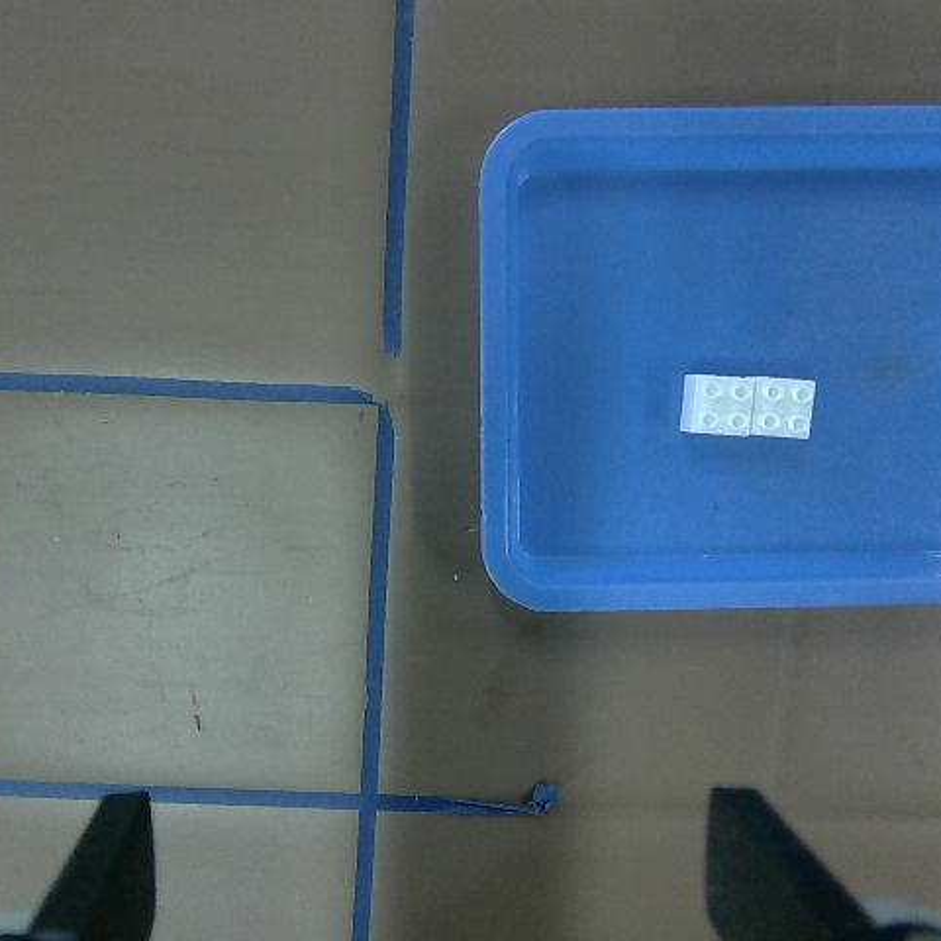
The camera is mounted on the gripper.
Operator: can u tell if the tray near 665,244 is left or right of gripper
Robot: right
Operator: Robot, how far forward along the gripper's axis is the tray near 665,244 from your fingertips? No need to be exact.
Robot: approximately 37 cm
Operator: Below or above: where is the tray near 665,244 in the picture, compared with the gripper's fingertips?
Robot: above
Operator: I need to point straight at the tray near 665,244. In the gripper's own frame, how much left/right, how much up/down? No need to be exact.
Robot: right by 15 cm, up by 15 cm
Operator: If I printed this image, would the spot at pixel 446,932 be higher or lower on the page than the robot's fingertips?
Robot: lower
